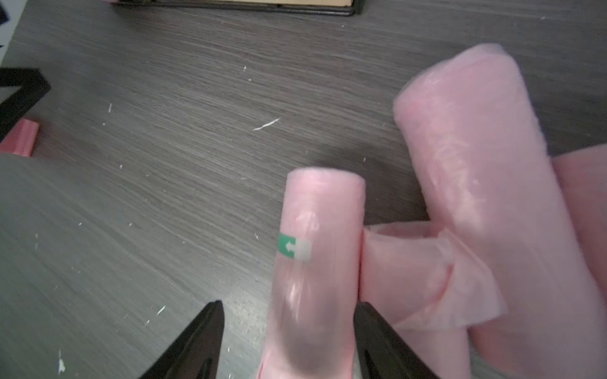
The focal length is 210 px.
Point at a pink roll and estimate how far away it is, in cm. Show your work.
Location: (308, 349)
Edges: (274, 271), (358, 280)
Apparent span = sqrt((358 - 274)^2 + (280 - 271)^2) = 84 px
Physical span ≈ 4.4 cm
Depth = focal length * physical span / apparent span = 210 * 4.4 / 84 = 11.0 cm
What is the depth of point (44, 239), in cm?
23.5
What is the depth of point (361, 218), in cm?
11.4
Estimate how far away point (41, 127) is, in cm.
26.1
